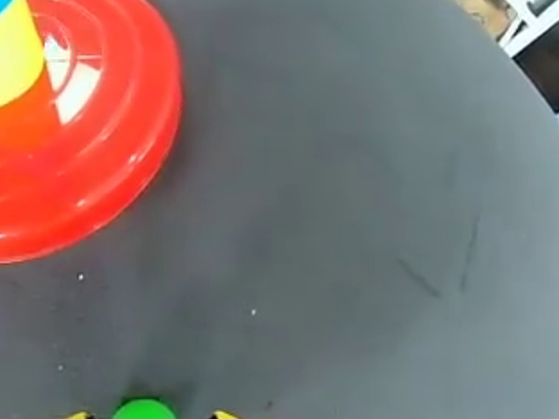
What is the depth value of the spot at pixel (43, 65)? 0.136 m
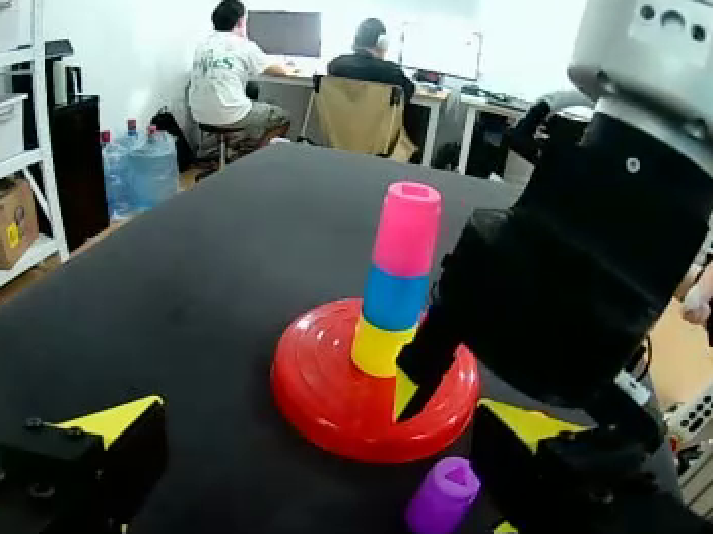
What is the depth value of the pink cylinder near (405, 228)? 0.269 m
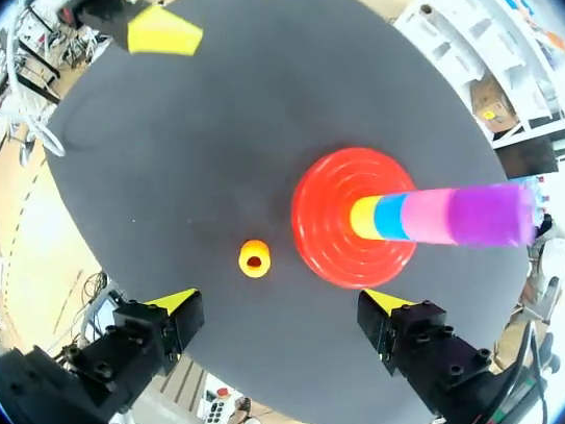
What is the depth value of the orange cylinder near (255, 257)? 0.203 m
